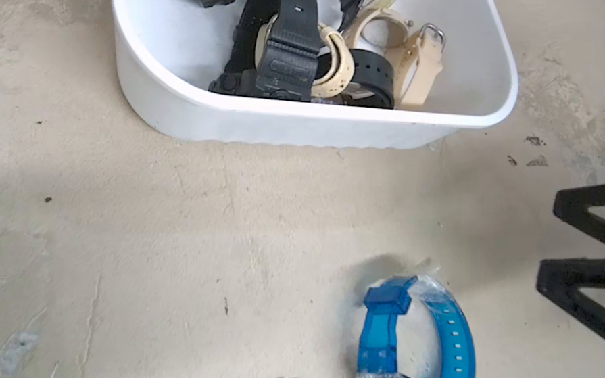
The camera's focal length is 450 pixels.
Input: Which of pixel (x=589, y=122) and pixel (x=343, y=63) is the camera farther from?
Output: pixel (x=589, y=122)
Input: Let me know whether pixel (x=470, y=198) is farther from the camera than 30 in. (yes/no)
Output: no
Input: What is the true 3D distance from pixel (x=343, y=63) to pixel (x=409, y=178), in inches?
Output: 4.2 in
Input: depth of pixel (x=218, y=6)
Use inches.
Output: 11.0 in
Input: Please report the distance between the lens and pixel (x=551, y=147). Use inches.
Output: 15.9 in
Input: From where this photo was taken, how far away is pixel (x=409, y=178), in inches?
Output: 12.5 in
